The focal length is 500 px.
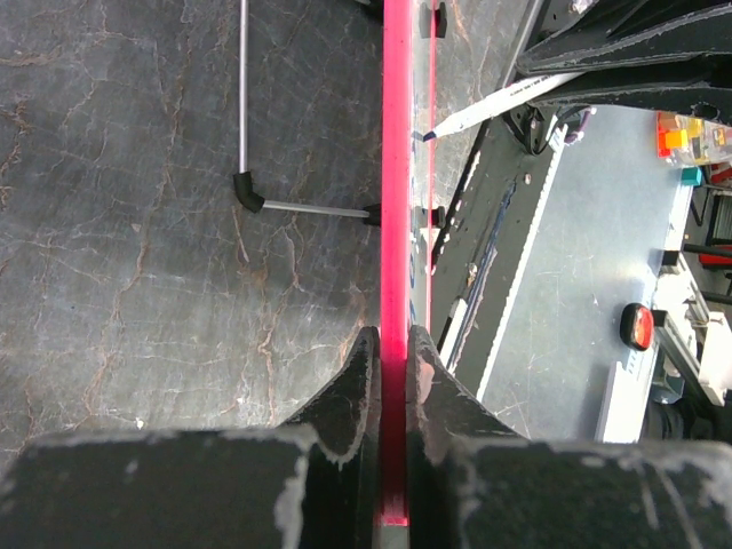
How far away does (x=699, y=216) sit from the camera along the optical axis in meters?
3.586

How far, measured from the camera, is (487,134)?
1.540 ft

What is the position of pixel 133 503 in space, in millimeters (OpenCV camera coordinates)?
(-15, 15, 34)

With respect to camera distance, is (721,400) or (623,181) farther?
(721,400)

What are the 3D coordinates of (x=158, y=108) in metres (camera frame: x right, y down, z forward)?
(-0.112, -0.090, 0.275)

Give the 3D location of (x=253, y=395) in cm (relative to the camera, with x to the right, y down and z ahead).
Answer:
(-7.1, 7.6, 31.8)

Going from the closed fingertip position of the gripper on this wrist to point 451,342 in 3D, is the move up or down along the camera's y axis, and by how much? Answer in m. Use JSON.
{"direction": "down", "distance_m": 0.043}

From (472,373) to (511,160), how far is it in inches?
8.61

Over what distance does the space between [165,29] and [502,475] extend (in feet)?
1.006

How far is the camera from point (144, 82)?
270 mm

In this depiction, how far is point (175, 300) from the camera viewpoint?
285 mm

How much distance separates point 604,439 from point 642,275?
0.270 m

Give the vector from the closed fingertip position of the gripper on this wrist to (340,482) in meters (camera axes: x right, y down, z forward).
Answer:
(-0.011, 0.002, -0.098)

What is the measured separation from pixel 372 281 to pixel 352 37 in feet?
0.588

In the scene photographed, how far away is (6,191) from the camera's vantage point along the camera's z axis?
0.766 feet

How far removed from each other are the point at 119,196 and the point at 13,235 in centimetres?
4.9

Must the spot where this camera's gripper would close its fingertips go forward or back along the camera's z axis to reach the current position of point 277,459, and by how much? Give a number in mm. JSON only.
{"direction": "back", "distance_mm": 111}

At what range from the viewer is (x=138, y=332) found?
27.3cm

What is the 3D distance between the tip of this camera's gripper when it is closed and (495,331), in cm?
36.3

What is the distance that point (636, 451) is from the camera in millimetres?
33

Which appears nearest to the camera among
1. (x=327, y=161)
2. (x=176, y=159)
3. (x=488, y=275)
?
(x=176, y=159)

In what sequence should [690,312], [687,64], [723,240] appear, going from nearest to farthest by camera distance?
[687,64]
[690,312]
[723,240]

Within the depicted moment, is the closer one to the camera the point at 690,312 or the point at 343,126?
the point at 343,126

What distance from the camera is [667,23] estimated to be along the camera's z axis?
18.1 centimetres

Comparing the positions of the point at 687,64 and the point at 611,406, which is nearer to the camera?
the point at 687,64

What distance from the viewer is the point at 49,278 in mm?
245

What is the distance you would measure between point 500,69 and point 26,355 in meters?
0.448
